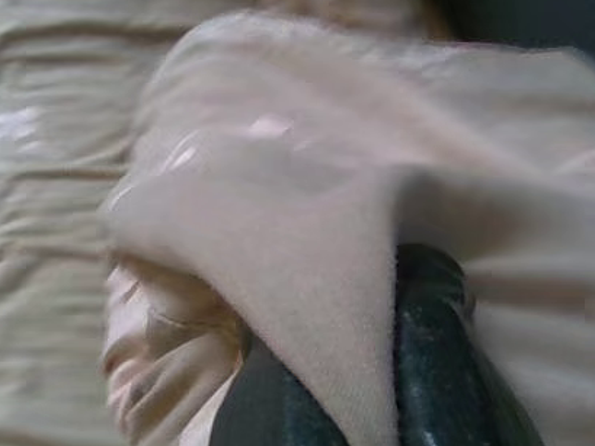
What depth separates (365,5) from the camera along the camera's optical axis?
2.062 ft

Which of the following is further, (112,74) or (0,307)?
(112,74)

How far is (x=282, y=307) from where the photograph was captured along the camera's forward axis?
2.58 inches

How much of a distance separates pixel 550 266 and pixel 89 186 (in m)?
0.420

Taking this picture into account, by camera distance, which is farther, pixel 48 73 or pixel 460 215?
pixel 48 73

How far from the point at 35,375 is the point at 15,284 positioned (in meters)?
0.075

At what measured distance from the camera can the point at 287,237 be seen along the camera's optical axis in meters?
0.075

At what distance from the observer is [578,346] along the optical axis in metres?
0.093

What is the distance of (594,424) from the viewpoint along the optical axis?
0.254ft

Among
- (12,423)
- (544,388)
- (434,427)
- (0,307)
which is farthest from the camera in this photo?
(0,307)

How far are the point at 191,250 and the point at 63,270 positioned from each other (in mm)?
362

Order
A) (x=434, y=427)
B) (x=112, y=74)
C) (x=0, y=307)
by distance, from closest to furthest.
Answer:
(x=434, y=427) → (x=0, y=307) → (x=112, y=74)

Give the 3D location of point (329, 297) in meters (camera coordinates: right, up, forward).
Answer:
(0.004, -0.008, 0.065)

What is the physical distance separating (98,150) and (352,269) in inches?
18.23

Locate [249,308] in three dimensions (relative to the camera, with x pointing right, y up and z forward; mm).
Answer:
(-6, -10, 68)

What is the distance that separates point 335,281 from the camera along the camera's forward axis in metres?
0.066

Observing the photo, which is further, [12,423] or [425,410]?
[12,423]

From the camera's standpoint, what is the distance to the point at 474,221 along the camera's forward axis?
0.103m

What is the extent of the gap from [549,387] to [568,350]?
0.012 metres

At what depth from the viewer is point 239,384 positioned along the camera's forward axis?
6.2 centimetres

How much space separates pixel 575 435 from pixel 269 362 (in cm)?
4.3

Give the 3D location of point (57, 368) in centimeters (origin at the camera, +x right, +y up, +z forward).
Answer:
(-15.2, -9.2, 37.1)

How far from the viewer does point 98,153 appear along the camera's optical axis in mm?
490
